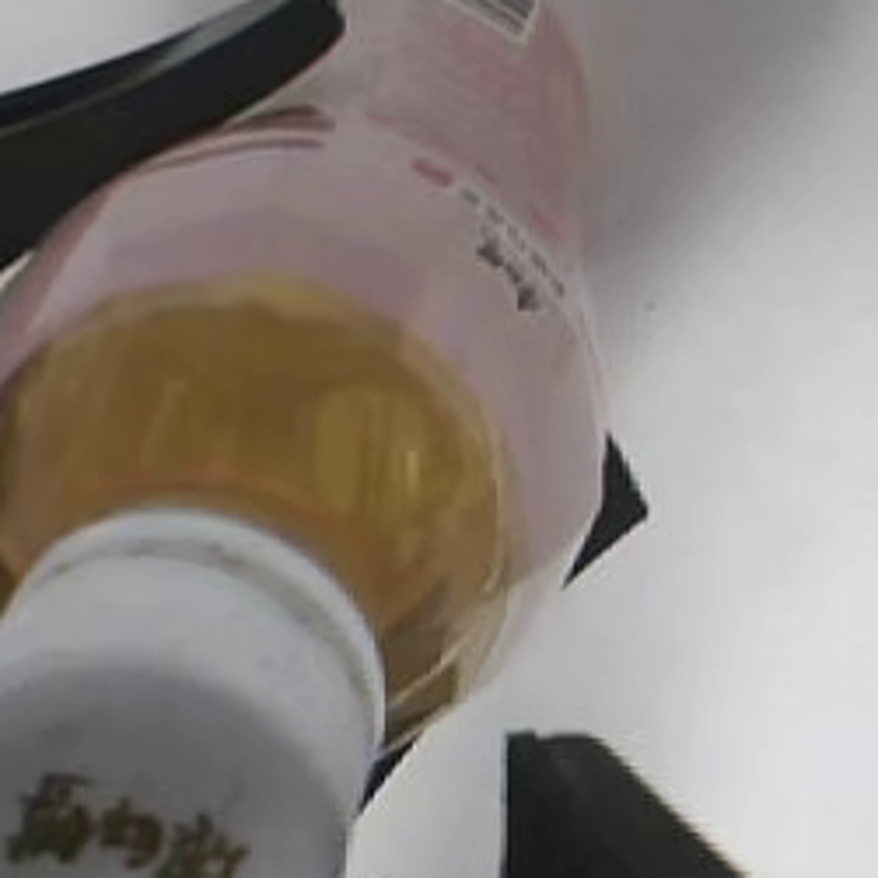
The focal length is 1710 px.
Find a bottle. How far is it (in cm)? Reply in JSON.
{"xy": [285, 439], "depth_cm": 12.9}
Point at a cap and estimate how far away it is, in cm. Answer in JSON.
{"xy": [162, 736], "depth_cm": 10.4}
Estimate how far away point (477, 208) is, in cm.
15.1
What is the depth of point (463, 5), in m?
0.25
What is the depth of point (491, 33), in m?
0.24
